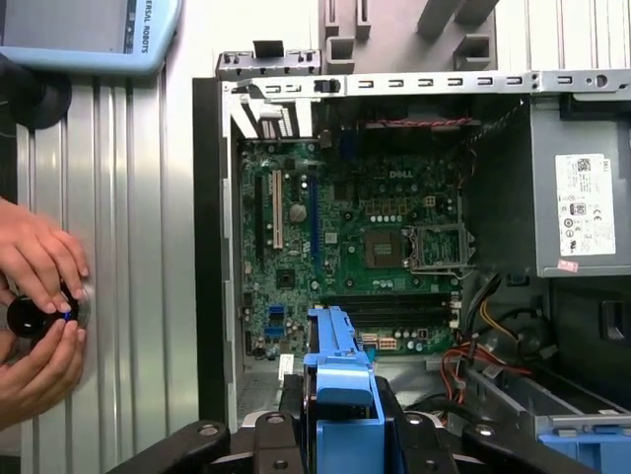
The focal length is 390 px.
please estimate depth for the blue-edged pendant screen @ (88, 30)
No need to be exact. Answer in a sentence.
The distance between the lens and the blue-edged pendant screen @ (88, 30) is 44 cm.
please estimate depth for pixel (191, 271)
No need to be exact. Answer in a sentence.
The distance between the lens and pixel (191, 271) is 46 cm.
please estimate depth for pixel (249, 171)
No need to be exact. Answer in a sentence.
The distance between the lens and pixel (249, 171) is 44 cm.
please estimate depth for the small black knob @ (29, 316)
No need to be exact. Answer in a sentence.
The distance between the lens and the small black knob @ (29, 316) is 41 cm.
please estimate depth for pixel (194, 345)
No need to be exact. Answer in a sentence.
The distance between the lens and pixel (194, 345) is 46 cm.
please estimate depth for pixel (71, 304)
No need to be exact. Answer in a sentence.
The distance between the lens and pixel (71, 304) is 44 cm.
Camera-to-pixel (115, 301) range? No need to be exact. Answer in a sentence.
Pixel (115, 301) appears at a camera distance of 46 cm.
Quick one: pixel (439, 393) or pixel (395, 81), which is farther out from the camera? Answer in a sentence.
Between pixel (395, 81) and pixel (439, 393), the more distant from the lens is pixel (439, 393).
